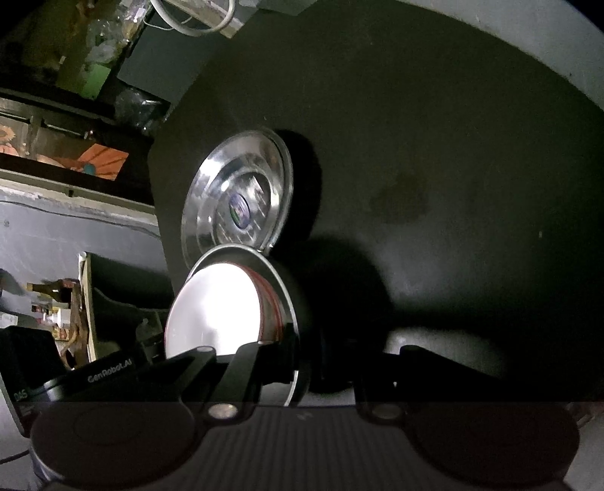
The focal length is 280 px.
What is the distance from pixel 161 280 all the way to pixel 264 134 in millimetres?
1196

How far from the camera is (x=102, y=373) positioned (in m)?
0.13

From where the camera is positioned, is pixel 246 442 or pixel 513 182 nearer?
pixel 246 442

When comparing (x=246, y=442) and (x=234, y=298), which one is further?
(x=234, y=298)

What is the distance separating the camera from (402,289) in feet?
0.61

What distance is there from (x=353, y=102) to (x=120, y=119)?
1807 mm

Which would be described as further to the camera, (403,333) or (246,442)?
(403,333)

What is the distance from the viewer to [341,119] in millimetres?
235

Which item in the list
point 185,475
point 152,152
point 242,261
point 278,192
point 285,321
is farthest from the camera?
point 152,152

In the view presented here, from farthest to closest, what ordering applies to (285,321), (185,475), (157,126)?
(157,126) → (285,321) → (185,475)

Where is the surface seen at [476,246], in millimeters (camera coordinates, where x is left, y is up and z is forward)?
(-112, 10, 159)

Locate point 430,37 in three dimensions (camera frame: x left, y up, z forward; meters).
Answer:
(-0.120, 0.216, 0.184)

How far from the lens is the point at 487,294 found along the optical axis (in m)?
0.15

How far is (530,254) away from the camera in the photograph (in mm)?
136

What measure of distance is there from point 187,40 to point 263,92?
0.91 meters

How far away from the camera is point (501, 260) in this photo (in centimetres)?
14.8

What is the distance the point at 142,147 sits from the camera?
1.40 metres

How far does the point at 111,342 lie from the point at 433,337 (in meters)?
1.15

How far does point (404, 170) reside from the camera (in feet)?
0.64

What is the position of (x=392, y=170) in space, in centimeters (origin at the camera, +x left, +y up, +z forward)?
(-6.6, 7.1, 20.1)

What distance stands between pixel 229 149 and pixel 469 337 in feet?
0.94

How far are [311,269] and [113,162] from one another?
1.78 m

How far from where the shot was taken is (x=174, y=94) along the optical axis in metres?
0.96
